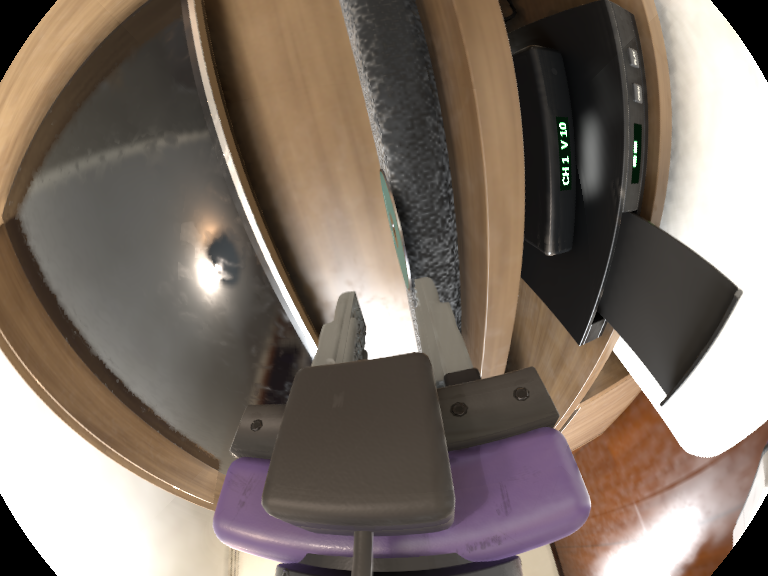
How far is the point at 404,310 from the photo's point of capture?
1.468 ft

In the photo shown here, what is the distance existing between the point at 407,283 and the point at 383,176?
0.098 m

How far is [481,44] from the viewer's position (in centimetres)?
9.2

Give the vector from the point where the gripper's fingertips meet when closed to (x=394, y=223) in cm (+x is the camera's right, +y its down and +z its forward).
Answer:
(0.6, -6.4, 5.9)

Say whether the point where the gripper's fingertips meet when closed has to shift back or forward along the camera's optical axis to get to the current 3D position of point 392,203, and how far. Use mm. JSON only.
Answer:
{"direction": "forward", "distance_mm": 31}

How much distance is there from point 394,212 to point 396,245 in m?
0.076

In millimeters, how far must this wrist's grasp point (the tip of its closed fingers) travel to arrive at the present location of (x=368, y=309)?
282

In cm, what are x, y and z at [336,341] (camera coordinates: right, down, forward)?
(-2.1, 2.4, 11.3)

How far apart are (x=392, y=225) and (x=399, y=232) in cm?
6.5

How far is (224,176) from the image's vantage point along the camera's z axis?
0.230 m

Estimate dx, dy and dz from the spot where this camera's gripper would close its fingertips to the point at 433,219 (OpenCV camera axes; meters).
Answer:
(0.036, -0.064, 0.042)

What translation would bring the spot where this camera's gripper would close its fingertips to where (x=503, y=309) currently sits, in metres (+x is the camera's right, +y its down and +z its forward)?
(0.095, 0.008, 0.041)

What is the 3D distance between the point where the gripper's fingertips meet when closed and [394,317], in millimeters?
299

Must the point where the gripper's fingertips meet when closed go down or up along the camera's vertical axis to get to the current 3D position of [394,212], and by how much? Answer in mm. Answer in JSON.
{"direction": "up", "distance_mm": 67}

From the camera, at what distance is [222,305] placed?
1.050 ft

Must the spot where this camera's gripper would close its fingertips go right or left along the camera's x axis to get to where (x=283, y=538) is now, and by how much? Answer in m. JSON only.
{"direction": "left", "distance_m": 0.025}

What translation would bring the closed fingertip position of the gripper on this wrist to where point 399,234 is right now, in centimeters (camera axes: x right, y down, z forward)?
(0.9, -5.0, 3.7)

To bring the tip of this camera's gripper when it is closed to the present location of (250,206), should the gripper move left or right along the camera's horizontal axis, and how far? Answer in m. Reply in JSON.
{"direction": "left", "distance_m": 0.150}

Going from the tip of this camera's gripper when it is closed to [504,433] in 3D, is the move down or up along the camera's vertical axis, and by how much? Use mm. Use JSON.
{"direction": "down", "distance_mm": 25}

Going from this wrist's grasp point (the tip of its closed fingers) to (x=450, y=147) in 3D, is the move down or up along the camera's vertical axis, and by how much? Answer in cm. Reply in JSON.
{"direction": "up", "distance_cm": 11.7}
